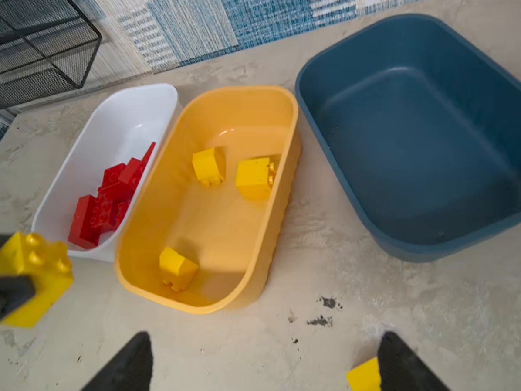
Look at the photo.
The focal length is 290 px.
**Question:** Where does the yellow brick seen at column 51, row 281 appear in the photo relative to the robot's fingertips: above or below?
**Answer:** above

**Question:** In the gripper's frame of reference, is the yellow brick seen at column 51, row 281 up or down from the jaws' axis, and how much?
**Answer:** down: 0.037 metres

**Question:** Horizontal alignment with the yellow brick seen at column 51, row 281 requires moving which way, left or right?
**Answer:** left

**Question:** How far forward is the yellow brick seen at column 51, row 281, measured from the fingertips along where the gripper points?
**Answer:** ~0.072 metres

